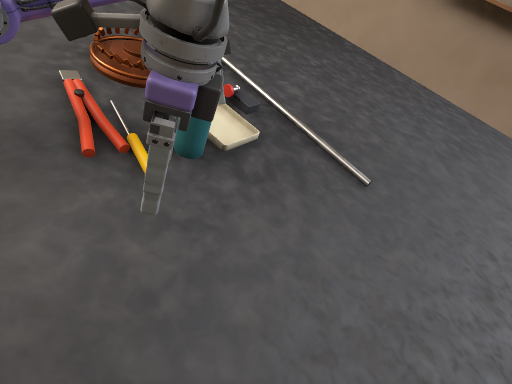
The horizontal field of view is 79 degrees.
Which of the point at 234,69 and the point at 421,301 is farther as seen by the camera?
the point at 234,69

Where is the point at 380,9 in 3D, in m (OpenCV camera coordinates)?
(0.944, -1.384, 2.359)

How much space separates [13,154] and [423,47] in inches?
101.81

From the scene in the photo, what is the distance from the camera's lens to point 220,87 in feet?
0.917

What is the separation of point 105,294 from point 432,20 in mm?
2638

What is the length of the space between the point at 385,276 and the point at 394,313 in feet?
0.248

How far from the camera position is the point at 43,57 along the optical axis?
75.5 cm

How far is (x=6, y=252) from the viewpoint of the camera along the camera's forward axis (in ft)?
1.379

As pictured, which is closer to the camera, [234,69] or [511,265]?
[511,265]

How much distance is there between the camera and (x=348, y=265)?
60.0 centimetres

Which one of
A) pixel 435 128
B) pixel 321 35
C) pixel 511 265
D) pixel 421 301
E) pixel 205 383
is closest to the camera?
pixel 205 383

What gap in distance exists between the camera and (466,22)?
206.6 centimetres

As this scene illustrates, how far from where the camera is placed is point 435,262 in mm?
687

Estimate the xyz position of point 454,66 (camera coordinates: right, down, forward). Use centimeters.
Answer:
(140.0, -88.5, 219.4)

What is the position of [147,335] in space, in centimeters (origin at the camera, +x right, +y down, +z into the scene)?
(-14.1, 18.7, 40.5)

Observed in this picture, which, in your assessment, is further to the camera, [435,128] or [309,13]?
[309,13]

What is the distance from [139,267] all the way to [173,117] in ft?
0.786

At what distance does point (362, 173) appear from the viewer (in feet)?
2.650

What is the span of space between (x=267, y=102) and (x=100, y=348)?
0.780 metres

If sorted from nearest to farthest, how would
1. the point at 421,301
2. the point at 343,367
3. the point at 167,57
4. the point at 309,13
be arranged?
the point at 167,57, the point at 343,367, the point at 421,301, the point at 309,13

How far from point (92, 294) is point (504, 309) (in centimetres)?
78.5

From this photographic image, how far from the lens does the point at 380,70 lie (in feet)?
5.254

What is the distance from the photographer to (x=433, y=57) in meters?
2.254
